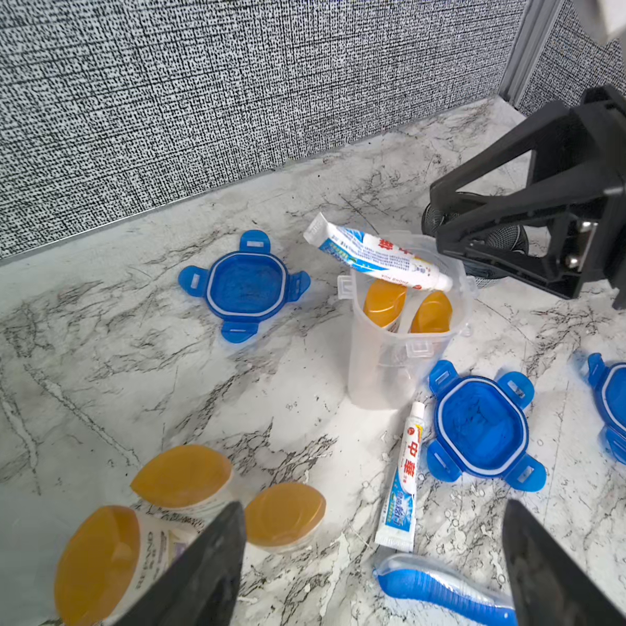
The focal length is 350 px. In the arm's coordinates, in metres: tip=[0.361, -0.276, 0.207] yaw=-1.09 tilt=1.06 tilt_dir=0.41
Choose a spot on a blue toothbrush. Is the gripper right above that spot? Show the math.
Blue toothbrush: pixel (440, 591)
Spot straight below the gripper: (331, 547)
Error right in the picture ≈ 0.075 m
Error up in the picture ≈ -0.023 m
Picture right, in the arm's axes = (cos(yaw), sin(yaw)) = (cos(-1.09), sin(-1.09)) = (0.462, -0.887)
Picture up, in the arm's axes = (-sin(yaw), cos(yaw)) = (0.887, 0.462)
Move = error right × picture right + error up × picture up = 0.075 × (0.462, -0.887) + (-0.023) × (0.887, 0.462) = (0.014, -0.077) m
Target = tip + move = (0.361, -0.276) + (0.014, -0.077) = (0.375, -0.353) m
Length of the move = √(0.014² + (-0.077)²) = 0.078 m
Lined up (within 0.02 m)? 0.078 ≥ 0.02, so no
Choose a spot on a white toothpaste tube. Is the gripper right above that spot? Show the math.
White toothpaste tube: pixel (377, 255)
Spot straight below the gripper: (331, 547)
Error right in the picture ≈ 0.012 m
Error up in the picture ≈ 0.134 m
Picture right, in the arm's axes = (cos(yaw), sin(yaw)) = (cos(-1.09), sin(-1.09)) = (0.462, -0.887)
Picture up, in the arm's axes = (-sin(yaw), cos(yaw)) = (0.887, 0.462)
Move = error right × picture right + error up × picture up = 0.012 × (0.462, -0.887) + 0.134 × (0.887, 0.462) = (0.124, 0.051) m
Target = tip + move = (0.361, -0.276) + (0.124, 0.051) = (0.485, -0.225) m
Length of the move = √(0.124² + 0.051²) = 0.134 m
Lined up (within 0.02 m)? 0.134 ≥ 0.02, so no
